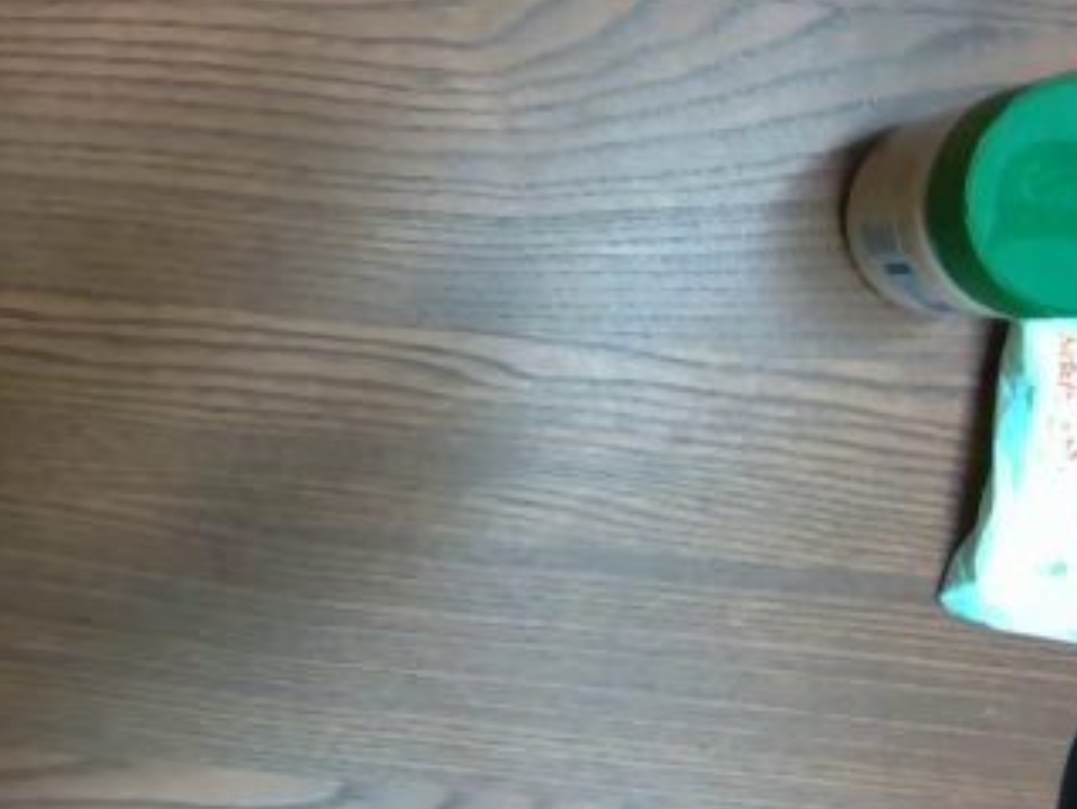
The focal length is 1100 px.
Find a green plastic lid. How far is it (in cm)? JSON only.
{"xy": [1068, 181], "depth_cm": 29.1}
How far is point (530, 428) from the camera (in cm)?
38.2
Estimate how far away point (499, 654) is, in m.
0.388
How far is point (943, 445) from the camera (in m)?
0.382
